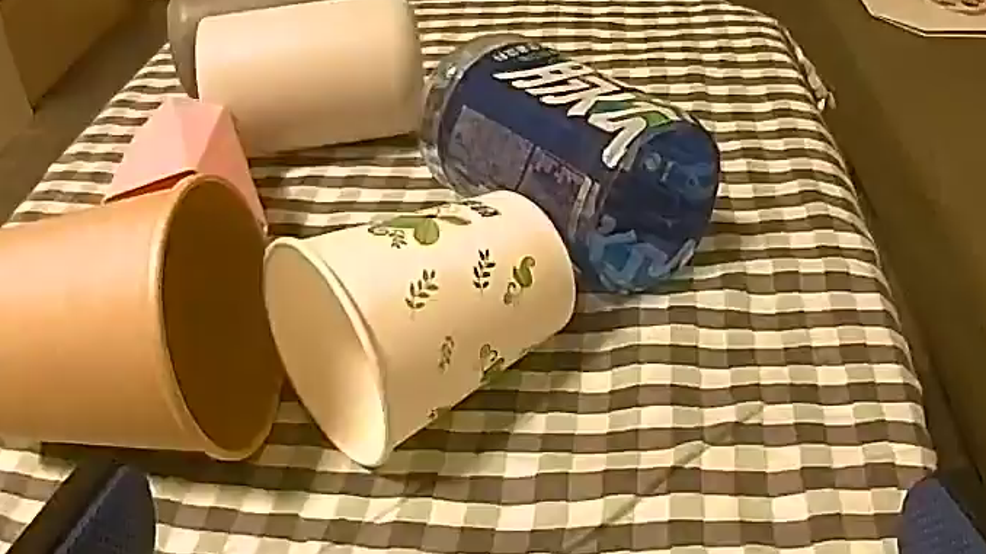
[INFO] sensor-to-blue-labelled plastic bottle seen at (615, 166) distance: 284mm
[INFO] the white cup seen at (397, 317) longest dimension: 96mm
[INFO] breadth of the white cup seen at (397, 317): 57mm
